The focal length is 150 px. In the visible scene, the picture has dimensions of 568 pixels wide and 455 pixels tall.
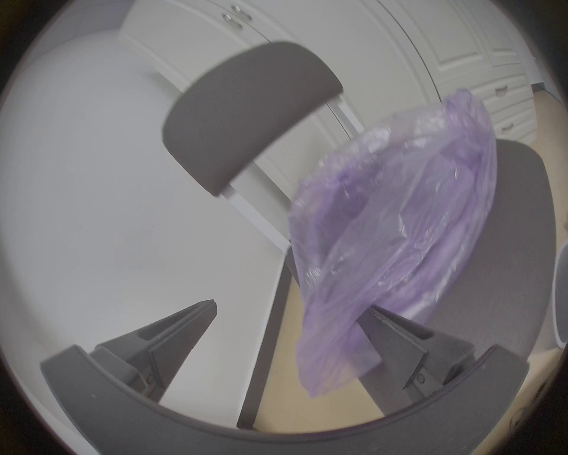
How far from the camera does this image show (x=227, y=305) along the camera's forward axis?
567 mm

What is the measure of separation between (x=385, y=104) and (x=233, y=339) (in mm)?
1056

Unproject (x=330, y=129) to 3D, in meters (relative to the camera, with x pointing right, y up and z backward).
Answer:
(0.178, 0.373, -0.507)

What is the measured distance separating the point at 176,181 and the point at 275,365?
0.94 metres

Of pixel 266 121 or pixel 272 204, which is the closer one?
pixel 266 121

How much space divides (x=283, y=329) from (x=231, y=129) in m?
0.82

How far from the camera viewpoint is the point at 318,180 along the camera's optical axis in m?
0.24

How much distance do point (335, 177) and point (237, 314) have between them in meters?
0.63

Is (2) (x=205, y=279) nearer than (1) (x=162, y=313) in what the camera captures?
No

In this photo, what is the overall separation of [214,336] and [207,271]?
0.835 feet

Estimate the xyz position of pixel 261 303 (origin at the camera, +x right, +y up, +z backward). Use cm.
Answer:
(-10.7, -36.3, -68.8)

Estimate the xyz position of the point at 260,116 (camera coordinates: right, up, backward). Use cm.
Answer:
(-4.2, 20.0, -23.7)

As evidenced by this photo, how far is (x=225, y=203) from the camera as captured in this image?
723mm

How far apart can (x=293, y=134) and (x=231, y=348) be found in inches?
34.92

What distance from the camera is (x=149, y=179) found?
18.32 inches

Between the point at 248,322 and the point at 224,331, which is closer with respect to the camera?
the point at 224,331

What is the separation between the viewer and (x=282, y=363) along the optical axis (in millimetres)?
545

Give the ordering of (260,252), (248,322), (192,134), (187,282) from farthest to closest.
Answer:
(260,252) > (248,322) > (187,282) > (192,134)

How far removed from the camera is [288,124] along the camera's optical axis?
0.26 metres

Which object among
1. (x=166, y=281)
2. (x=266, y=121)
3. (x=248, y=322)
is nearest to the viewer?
(x=266, y=121)

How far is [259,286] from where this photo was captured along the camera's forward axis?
721 mm

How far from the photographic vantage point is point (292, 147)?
594mm

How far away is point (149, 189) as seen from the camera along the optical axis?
17.86 inches
